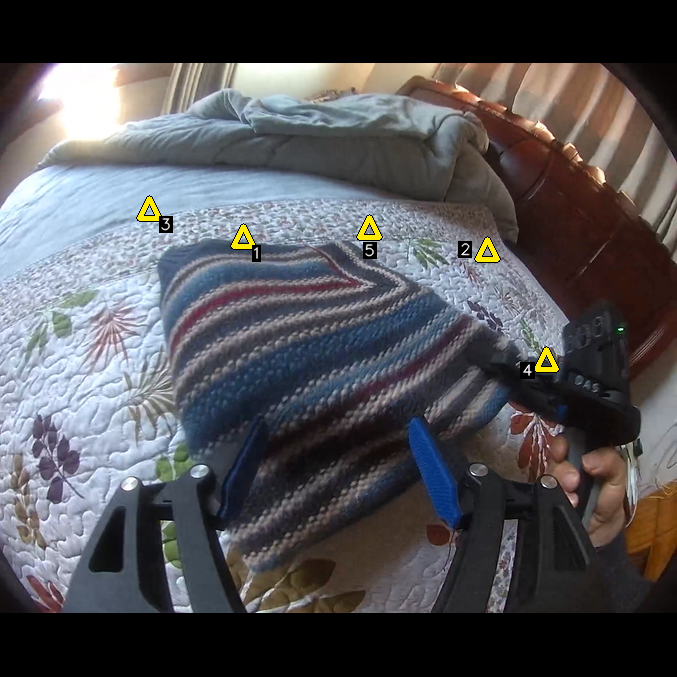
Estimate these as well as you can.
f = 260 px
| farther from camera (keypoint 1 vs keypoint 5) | Keypoint 5 |
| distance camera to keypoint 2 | 59.4 centimetres |
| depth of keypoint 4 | 40.9 centimetres |
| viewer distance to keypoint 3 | 34.3 centimetres |
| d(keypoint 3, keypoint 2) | 81.4 centimetres |
